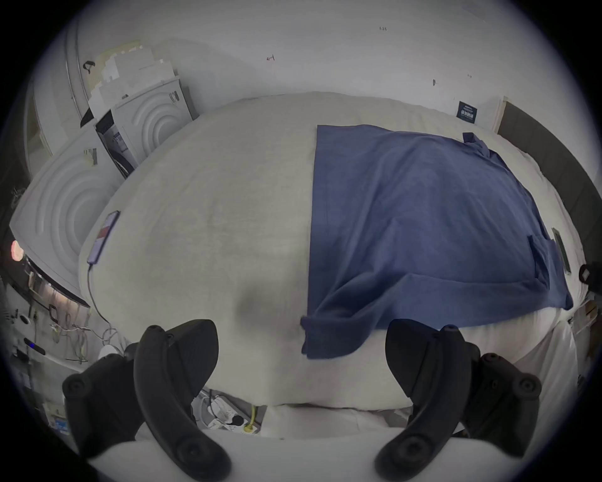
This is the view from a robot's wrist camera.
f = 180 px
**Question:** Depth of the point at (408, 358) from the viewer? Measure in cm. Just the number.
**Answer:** 6.3

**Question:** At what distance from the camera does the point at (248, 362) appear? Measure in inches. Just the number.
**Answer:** 5.5

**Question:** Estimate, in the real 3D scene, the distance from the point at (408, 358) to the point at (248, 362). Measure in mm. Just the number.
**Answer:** 140

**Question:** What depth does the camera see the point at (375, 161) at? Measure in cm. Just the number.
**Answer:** 28.3

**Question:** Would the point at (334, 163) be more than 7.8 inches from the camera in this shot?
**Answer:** Yes.

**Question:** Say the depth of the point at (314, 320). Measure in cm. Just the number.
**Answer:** 15.1

